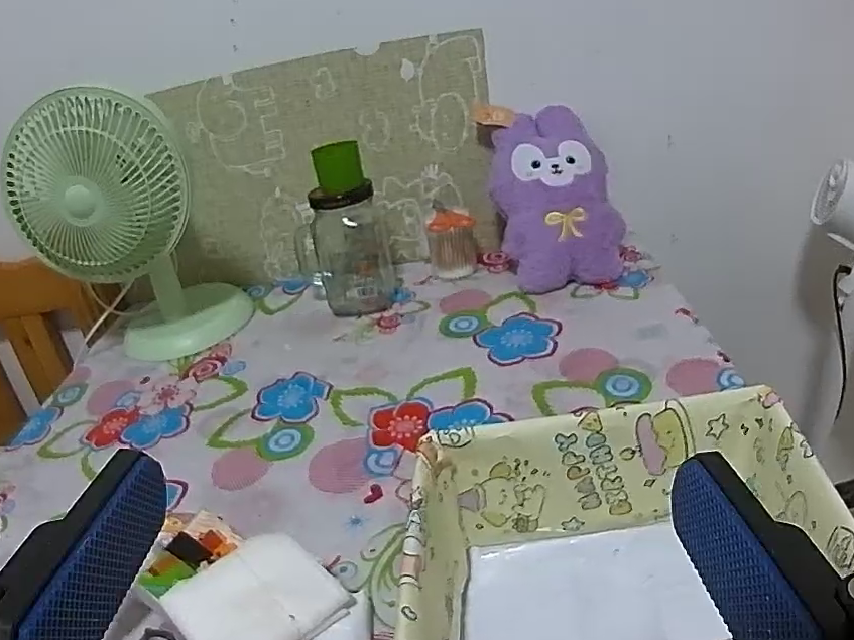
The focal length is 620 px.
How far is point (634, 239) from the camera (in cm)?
78.7
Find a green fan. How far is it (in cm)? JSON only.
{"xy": [95, 174], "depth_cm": 53.8}
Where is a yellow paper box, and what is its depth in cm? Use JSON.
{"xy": [536, 479], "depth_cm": 31.7}
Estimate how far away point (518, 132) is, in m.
0.704
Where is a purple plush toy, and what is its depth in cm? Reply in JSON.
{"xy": [549, 174], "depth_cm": 66.1}
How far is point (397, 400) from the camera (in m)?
0.527
